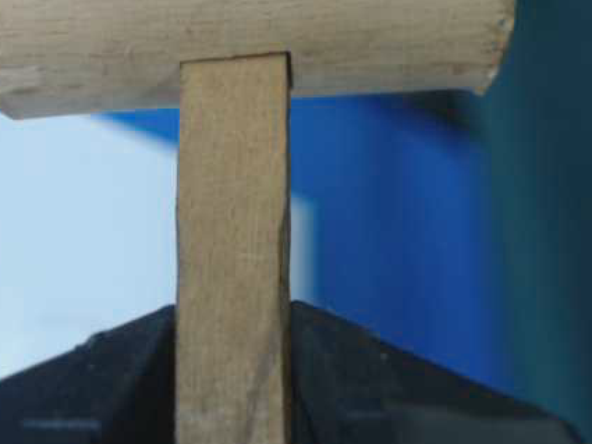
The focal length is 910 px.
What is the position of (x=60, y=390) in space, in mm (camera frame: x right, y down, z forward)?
(-27, 19, 102)

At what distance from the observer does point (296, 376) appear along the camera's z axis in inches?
5.54

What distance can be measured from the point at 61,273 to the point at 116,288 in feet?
0.086

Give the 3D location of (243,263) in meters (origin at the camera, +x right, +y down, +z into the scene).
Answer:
(-0.008, 0.006, 0.134)

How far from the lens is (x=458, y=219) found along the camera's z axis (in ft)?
1.929

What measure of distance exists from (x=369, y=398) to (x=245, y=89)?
0.198 ft

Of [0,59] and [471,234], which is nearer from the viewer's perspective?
[0,59]

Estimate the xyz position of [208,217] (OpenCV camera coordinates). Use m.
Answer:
(-0.013, -0.001, 0.137)

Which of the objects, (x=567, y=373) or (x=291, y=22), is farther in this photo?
(x=567, y=373)

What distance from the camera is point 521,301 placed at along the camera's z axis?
0.541 metres

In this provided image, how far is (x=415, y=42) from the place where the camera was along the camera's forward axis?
14.8 centimetres

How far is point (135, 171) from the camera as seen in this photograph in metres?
0.474

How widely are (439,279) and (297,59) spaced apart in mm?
404

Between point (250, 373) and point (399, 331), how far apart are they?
1.219ft

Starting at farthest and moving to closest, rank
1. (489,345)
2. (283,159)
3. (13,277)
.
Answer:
(489,345), (13,277), (283,159)

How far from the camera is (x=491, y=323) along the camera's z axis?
1.750 feet

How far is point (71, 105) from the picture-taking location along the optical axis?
15.3 cm

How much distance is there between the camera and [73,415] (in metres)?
0.095

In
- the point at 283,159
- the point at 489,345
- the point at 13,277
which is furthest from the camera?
the point at 489,345

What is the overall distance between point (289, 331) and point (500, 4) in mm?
62

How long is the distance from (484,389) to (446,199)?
0.496 metres

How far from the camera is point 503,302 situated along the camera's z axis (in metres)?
0.547

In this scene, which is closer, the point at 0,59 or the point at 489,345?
the point at 0,59
